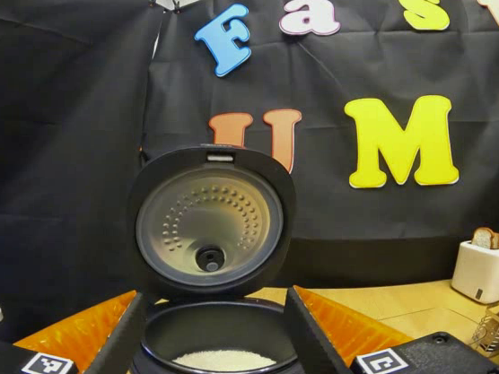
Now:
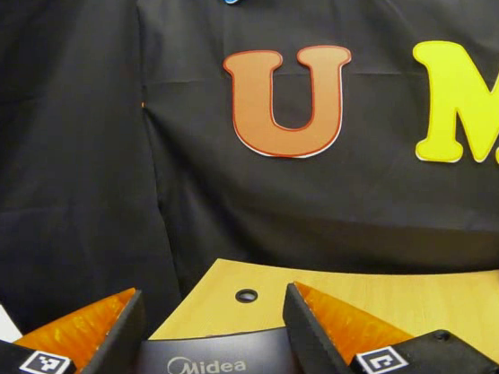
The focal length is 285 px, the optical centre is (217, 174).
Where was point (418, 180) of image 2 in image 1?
[353, 202]
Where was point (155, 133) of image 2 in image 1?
[146, 172]
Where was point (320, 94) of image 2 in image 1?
[278, 145]
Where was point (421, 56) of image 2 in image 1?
[350, 111]
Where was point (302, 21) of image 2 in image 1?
[269, 90]
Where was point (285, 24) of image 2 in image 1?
[257, 93]
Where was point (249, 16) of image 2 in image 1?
[232, 86]
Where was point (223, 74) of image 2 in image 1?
[207, 130]
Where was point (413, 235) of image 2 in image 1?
[356, 249]
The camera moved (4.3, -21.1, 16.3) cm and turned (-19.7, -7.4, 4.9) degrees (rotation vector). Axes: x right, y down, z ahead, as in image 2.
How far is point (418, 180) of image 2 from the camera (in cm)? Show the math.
Same point in image 1: (353, 202)
Lens distortion: too large to triangulate
Depth ~ 51.7 cm
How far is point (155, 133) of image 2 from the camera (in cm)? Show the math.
Same point in image 1: (146, 172)
Lens distortion: too large to triangulate
Depth ~ 87.1 cm
